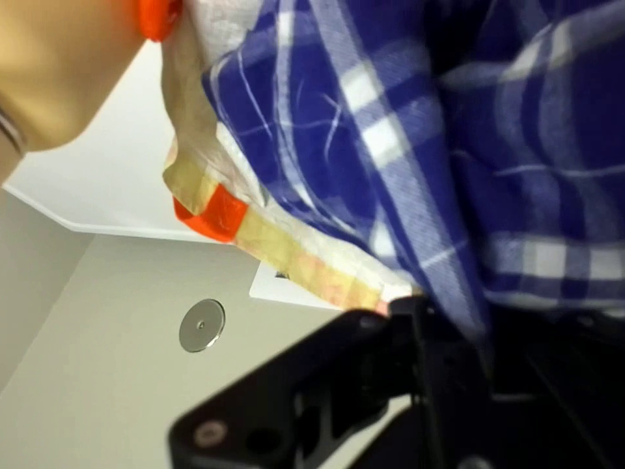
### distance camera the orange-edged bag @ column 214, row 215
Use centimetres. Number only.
32.3

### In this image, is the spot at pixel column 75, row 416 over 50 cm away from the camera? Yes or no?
yes

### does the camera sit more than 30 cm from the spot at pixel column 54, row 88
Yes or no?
no

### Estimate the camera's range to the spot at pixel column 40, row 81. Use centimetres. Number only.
16.6

